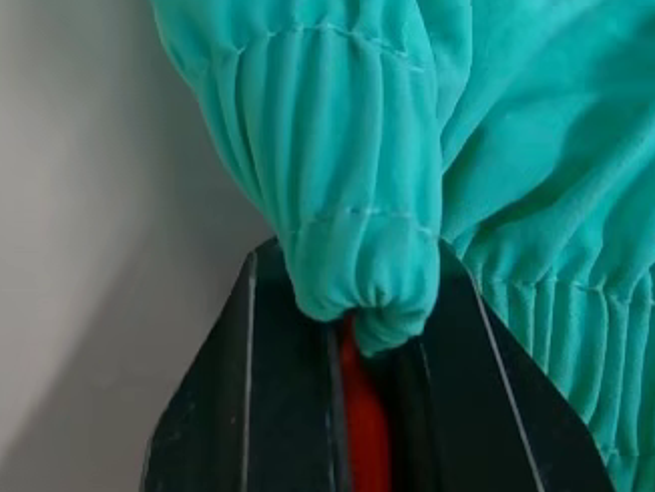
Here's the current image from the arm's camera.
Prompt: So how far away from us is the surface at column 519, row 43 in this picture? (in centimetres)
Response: about 9.7 centimetres

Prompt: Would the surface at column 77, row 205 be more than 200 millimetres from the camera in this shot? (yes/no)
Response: no

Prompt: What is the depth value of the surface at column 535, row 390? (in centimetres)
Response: about 6.7 centimetres

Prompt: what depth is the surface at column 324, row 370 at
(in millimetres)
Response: about 65 millimetres

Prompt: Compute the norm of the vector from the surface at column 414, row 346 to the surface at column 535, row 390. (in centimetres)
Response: about 1.0 centimetres

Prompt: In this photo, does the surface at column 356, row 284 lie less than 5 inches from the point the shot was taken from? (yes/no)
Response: yes

